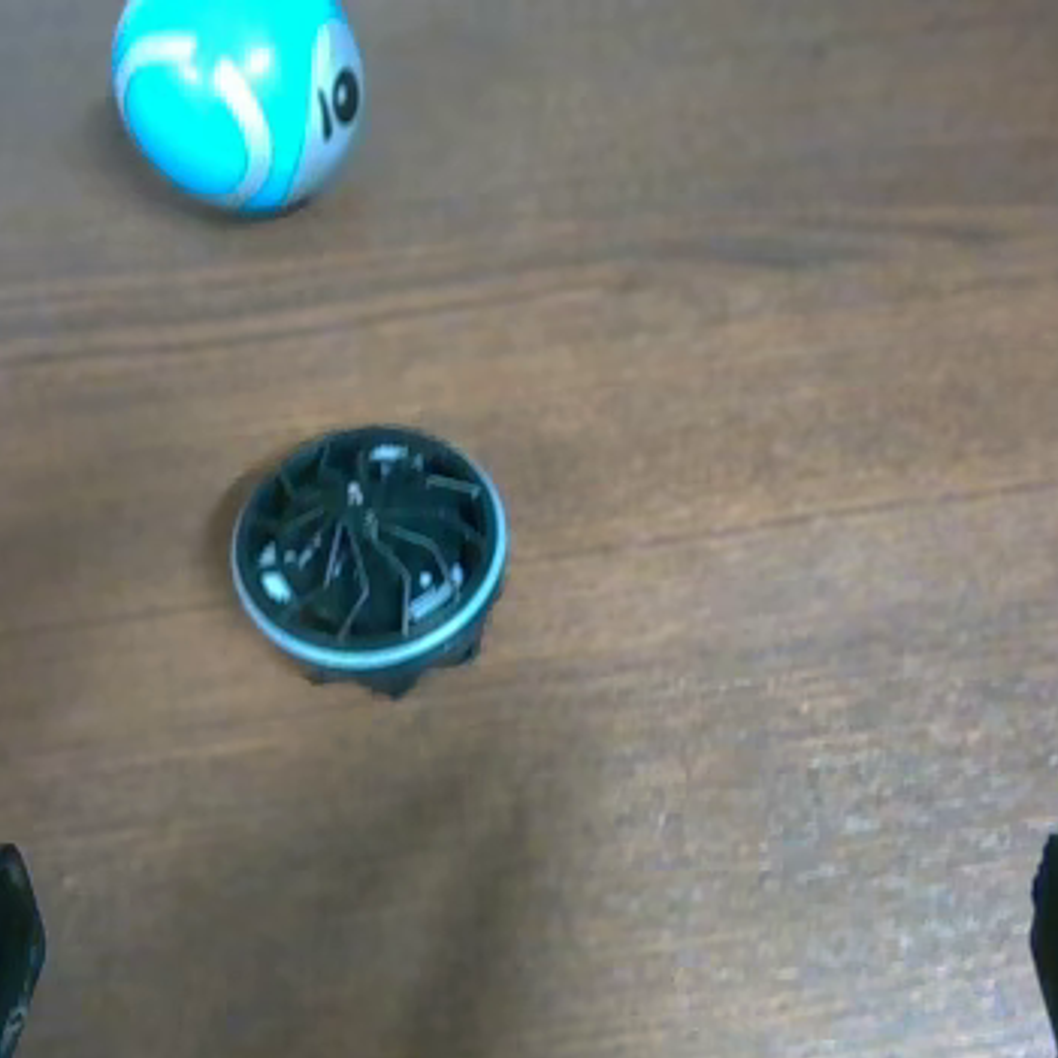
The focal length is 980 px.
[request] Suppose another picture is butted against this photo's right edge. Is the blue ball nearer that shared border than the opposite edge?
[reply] No.
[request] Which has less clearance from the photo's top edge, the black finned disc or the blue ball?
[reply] The blue ball.
